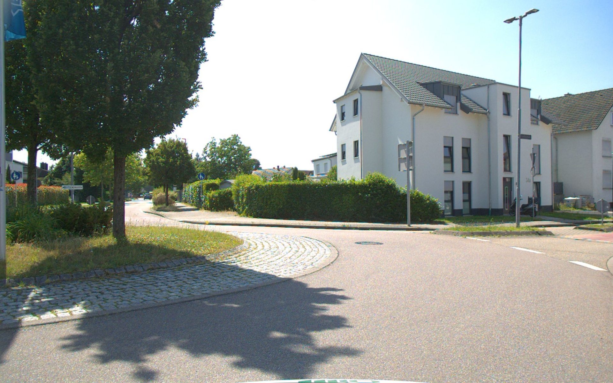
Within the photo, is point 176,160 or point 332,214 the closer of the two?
point 332,214

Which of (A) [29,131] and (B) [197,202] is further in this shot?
(B) [197,202]

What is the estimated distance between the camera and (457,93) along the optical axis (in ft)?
114

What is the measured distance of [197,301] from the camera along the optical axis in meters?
6.69

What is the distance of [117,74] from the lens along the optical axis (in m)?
9.54

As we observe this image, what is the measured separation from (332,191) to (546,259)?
16.8 m

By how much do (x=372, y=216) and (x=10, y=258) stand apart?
2034 cm

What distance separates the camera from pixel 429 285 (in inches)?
318

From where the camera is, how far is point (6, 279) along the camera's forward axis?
7.49m

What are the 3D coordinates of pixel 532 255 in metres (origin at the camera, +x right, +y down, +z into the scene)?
(5.30, 1.54, 12.38)

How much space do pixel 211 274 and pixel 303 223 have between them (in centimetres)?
1701

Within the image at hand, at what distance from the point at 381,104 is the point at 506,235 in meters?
19.1

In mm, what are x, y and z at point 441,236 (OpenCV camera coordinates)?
(4344, 1520, 17302)

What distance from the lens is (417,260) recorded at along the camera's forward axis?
35.6ft

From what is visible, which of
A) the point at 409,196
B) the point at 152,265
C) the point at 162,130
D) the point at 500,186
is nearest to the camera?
the point at 152,265

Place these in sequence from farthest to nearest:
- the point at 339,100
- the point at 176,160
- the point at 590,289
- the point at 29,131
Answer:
1. the point at 176,160
2. the point at 339,100
3. the point at 29,131
4. the point at 590,289

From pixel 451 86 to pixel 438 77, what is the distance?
5.35 m

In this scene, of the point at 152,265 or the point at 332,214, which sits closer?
the point at 152,265

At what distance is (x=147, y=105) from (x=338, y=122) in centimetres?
3063

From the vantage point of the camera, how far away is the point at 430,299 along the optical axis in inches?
274

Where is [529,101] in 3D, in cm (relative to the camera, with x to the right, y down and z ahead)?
(1571, -599, 3722)

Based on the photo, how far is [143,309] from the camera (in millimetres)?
6152

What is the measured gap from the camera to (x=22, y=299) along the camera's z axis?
654cm
